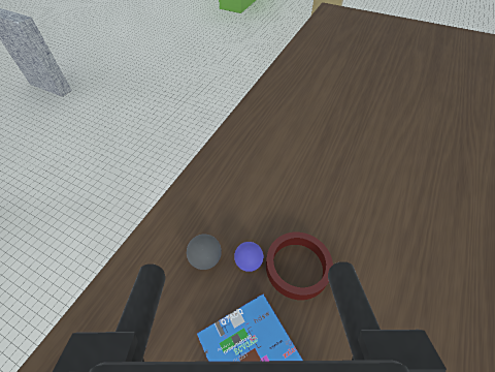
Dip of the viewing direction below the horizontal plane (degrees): 53°
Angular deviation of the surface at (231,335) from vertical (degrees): 90°
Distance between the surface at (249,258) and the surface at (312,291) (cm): 9.7 centimetres
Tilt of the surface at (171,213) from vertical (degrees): 90°
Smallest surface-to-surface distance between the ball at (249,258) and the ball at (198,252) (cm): 2.0 centimetres
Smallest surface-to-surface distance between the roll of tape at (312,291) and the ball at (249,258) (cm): 0.5 centimetres
